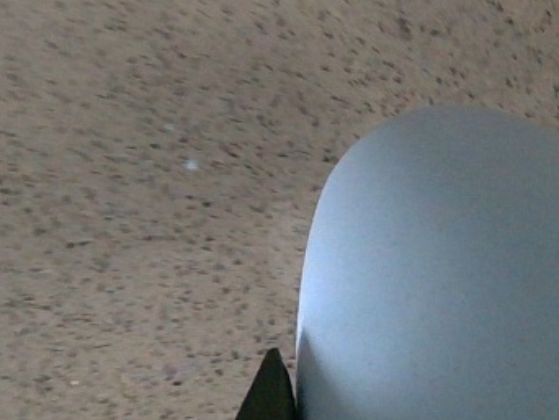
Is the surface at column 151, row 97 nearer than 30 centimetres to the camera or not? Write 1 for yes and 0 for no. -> 1
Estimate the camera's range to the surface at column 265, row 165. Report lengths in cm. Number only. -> 21.2
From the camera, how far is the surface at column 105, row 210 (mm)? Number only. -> 211
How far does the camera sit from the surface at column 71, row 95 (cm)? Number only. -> 20.9
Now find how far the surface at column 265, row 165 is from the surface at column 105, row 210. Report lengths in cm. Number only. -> 5.4
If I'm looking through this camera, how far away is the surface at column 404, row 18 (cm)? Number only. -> 21.0
